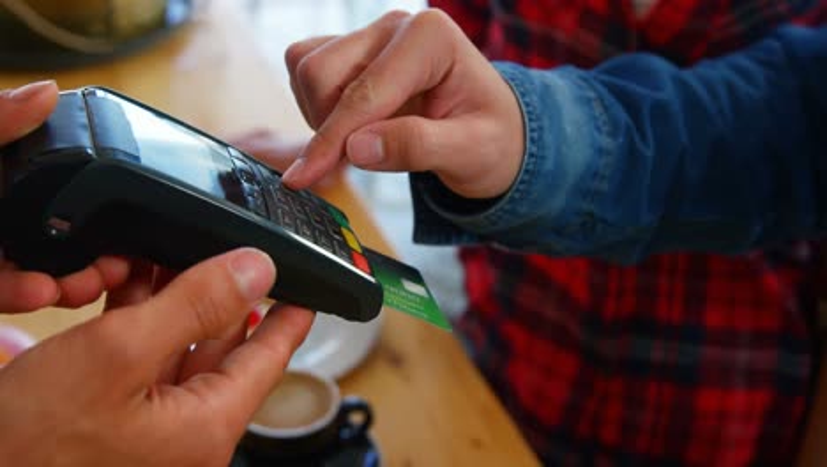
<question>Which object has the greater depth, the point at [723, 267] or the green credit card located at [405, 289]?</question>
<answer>The point at [723, 267] is further.</answer>
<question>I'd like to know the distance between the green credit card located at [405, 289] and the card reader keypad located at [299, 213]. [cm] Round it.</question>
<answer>Close to 6 centimeters.</answer>
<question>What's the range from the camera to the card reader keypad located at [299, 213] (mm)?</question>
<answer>Close to 574 millimeters.</answer>
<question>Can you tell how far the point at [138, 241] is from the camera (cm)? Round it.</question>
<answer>I'd estimate 53 centimeters.</answer>
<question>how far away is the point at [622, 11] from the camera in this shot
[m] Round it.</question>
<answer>It's roughly 0.77 meters from the lens.</answer>
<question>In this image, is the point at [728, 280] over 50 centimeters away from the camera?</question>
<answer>Yes.</answer>
